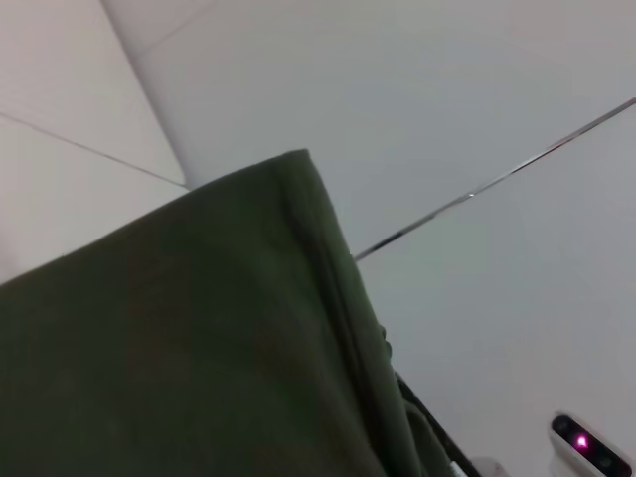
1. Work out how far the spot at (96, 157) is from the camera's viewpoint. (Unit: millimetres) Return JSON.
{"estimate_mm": 561}
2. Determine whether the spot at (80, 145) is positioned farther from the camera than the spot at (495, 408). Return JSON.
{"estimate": false}
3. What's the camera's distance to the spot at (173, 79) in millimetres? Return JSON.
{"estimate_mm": 780}
